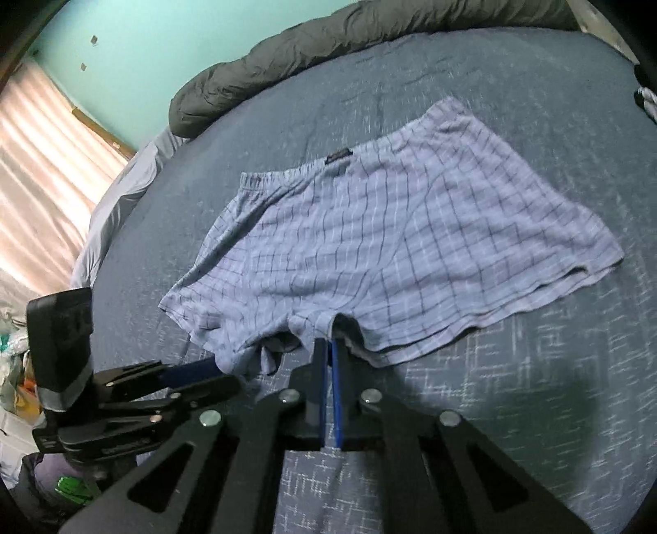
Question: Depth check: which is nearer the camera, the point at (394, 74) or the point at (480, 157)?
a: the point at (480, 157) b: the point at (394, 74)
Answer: a

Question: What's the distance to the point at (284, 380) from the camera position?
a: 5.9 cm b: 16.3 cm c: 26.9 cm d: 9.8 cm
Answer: b

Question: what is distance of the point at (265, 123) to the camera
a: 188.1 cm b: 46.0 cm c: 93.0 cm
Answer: b

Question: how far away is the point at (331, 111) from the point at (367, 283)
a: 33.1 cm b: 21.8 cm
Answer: a

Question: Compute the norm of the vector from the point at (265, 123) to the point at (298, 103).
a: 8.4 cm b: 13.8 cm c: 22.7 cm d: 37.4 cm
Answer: a

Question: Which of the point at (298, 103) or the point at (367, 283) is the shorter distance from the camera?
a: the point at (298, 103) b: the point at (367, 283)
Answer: b

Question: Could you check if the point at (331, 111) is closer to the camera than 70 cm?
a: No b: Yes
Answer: b

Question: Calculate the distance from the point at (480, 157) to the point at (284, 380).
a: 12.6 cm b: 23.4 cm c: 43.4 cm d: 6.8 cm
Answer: b

